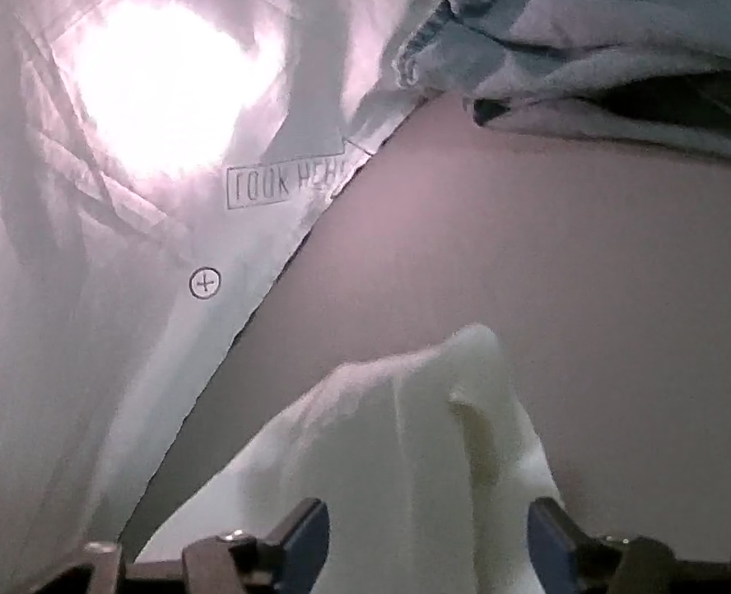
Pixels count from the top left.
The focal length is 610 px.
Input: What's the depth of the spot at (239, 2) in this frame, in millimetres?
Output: About 448 mm.
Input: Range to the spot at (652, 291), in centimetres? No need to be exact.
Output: Estimated at 24 cm.
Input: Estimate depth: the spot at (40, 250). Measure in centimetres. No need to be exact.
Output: Somewhere near 42 cm.
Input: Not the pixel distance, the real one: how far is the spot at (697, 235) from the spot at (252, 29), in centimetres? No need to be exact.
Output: 38 cm
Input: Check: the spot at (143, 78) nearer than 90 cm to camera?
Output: Yep
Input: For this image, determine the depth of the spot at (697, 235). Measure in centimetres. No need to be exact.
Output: Roughly 24 cm from the viewpoint.
